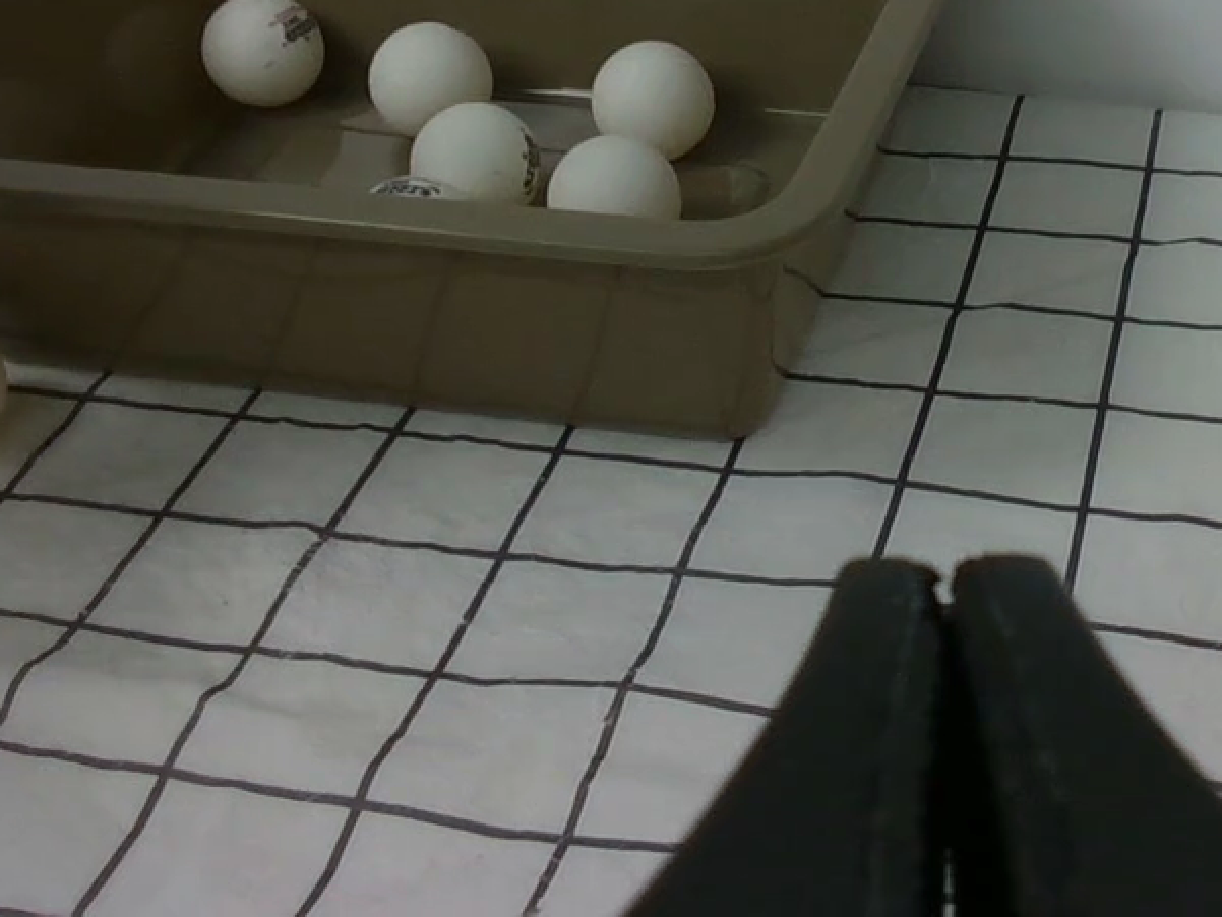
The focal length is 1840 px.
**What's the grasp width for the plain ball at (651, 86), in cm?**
4.0cm

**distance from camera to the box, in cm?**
45.5cm

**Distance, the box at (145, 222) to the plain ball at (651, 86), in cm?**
17.9cm

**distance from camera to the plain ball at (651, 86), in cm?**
59.3cm

